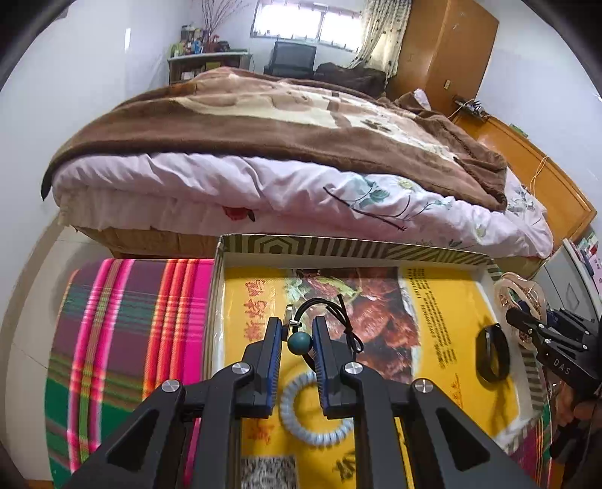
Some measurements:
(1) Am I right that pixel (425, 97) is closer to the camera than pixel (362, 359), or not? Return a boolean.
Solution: False
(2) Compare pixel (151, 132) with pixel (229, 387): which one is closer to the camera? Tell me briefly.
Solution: Should be pixel (229, 387).
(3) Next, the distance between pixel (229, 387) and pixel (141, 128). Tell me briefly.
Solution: About 59.9 centimetres apart.
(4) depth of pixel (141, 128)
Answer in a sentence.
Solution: It's roughly 38.6 centimetres from the lens.
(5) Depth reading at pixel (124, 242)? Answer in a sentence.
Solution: I'd say 43.2 centimetres.
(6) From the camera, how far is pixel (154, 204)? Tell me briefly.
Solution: Estimated at 39.3 centimetres.
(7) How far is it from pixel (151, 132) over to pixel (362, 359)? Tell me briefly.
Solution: About 58.0 centimetres, straight-line.
